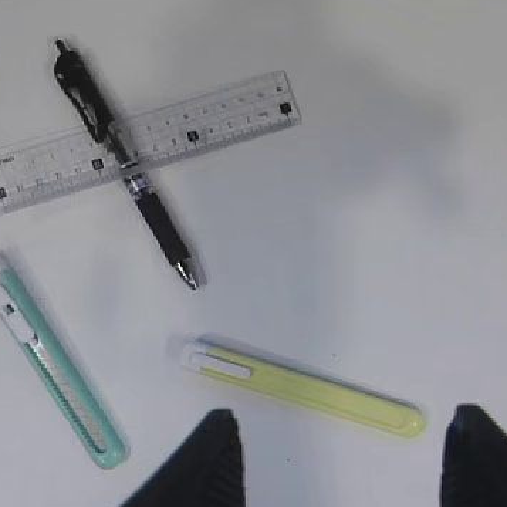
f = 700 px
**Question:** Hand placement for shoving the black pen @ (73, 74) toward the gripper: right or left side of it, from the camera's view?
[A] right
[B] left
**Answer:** [B]

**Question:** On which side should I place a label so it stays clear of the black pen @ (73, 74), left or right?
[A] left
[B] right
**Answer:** [B]

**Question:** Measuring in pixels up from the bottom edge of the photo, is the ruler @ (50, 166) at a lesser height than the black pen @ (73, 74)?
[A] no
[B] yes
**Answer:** [B]

